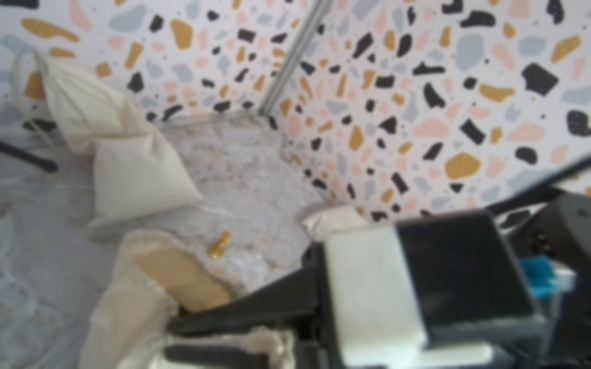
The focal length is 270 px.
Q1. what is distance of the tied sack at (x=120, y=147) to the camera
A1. 40.8 centimeters

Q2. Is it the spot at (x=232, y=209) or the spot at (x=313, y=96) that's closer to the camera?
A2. the spot at (x=232, y=209)

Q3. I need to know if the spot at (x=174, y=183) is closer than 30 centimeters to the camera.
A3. no

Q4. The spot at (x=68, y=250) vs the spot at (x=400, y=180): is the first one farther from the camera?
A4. no

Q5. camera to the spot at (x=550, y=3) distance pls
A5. 49.7 centimeters

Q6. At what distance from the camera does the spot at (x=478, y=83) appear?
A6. 57.3 centimeters

